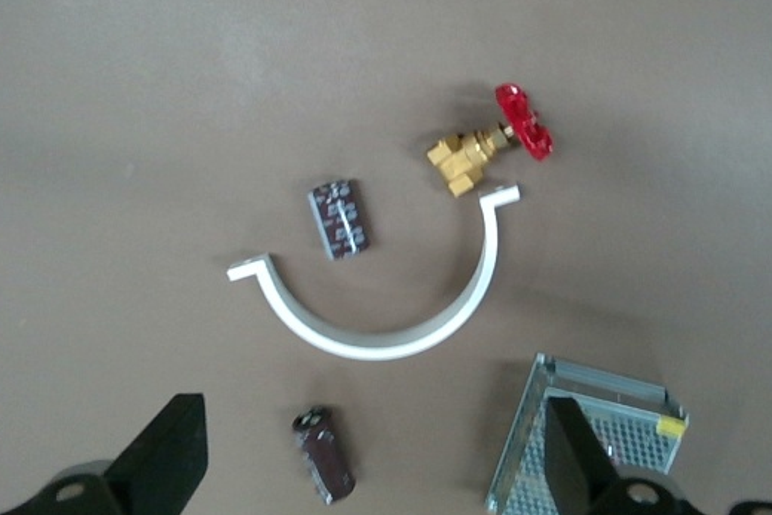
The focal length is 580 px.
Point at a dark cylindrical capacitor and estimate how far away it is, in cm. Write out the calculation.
Position in the image: (315, 434)
Opposite edges: (309, 412), (338, 499)
Size in the image = √((338 - 309)² + (499 - 412)²) = 92 px
True size ≈ 6.5 cm
Depth = focal length × true size / size in the image = 580 × 6.5 / 92 = 41.0 cm
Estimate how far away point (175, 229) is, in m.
0.398
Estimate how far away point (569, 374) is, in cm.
40.6
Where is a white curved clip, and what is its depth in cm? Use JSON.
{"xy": [355, 345], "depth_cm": 39.4}
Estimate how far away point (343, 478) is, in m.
0.412
